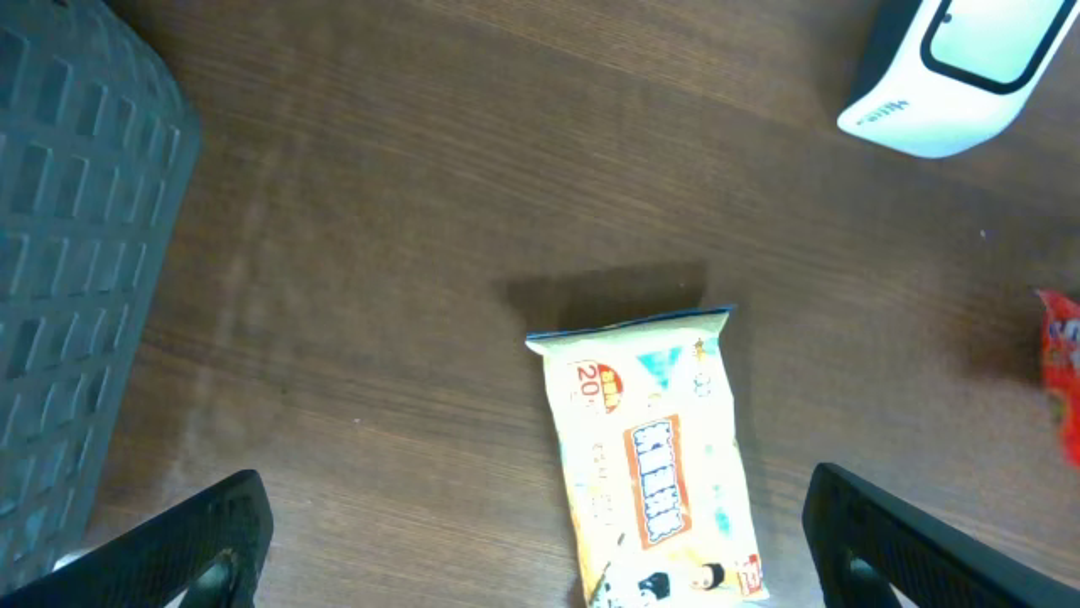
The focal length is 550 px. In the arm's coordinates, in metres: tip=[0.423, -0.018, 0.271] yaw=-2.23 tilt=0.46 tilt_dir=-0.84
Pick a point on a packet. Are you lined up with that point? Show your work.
Packet: at (635, 379)
Spot straight below the gripper: (503, 350)
Error right in the picture ≈ 0.082 m
Error up in the picture ≈ -0.015 m
Picture right, in the arm's axes = (cos(yaw), sin(yaw)) = (cos(-2.23), sin(-2.23)) = (-0.612, -0.790)
Picture up, in the arm's axes = (-sin(yaw), cos(yaw)) = (0.790, -0.612)
Move = error right · picture right + error up · picture up = 0.082 · (-0.612, -0.790) + (-0.015) · (0.790, -0.612) = (-0.062, -0.056) m
New position = tip + move = (0.423, -0.018) + (-0.062, -0.056) = (0.361, -0.074) m
Length of the move = √((-0.062)² + (-0.056)²) = 0.084 m
Lined up (within 0.02 m)? 0.084 ≥ 0.02, so no
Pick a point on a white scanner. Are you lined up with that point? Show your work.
White scanner: at (957, 56)
Spot straight below the gripper: (503, 350)
Error right in the picture ≈ 0.273 m
Error up in the picture ≈ 0.185 m
Picture right, in the arm's axes = (cos(yaw), sin(yaw)) = (cos(-2.23), sin(-2.23)) = (-0.612, -0.790)
Picture up, in the arm's axes = (-sin(yaw), cos(yaw)) = (0.790, -0.612)
Move = error right · picture right + error up · picture up = 0.273 · (-0.612, -0.790) + 0.185 · (0.790, -0.612) = (-0.021, -0.329) m
New position = tip + move = (0.423, -0.018) + (-0.021, -0.329) = (0.402, -0.347) m
Length of the move = √((-0.021)² + (-0.329)²) = 0.330 m
Lined up (within 0.02 m)? 0.330 ≥ 0.02, so no
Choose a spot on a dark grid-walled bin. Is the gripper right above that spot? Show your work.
Dark grid-walled bin: at (98, 124)
Spot straight below the gripper: (503, 350)
Error right in the picture ≈ -0.183 m
Error up in the picture ≈ 0.112 m
Picture right, in the arm's axes = (cos(yaw), sin(yaw)) = (cos(-2.23), sin(-2.23)) = (-0.612, -0.790)
Picture up, in the arm's axes = (-sin(yaw), cos(yaw)) = (0.790, -0.612)
Move = error right · picture right + error up · picture up = -0.183 · (-0.612, -0.790) + 0.112 · (0.790, -0.612) = (0.200, 0.076) m
New position = tip + move = (0.423, -0.018) + (0.200, 0.076) = (0.623, 0.058) m
Length of the move = √(0.200² + 0.076²) = 0.214 m
Lined up (within 0.02 m)? 0.214 ≥ 0.02, so no
